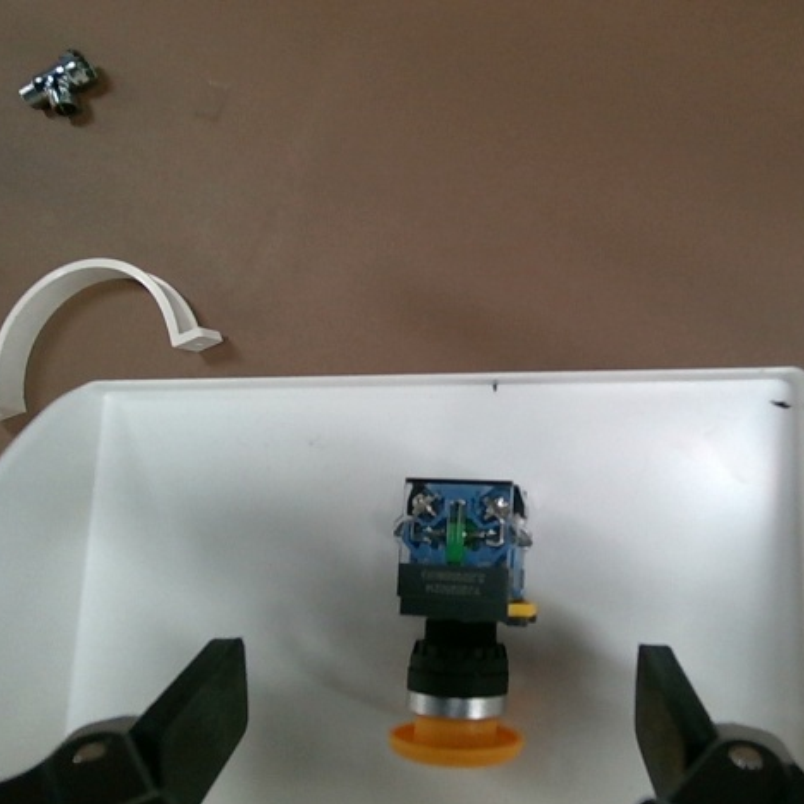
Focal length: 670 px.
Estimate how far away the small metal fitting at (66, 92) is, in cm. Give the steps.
Actual span: about 4.0 cm
Opposite edges: (46, 69), (80, 108)
Span in the image = sqrt((80 - 46)^2 + (108 - 69)^2) = 52 px
Distance = focal length * actual span / span in the image = 670 * 4.0 / 52 = 51.5 cm
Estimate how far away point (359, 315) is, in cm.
46.6
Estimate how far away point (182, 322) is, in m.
0.48
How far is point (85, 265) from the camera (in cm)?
49.2
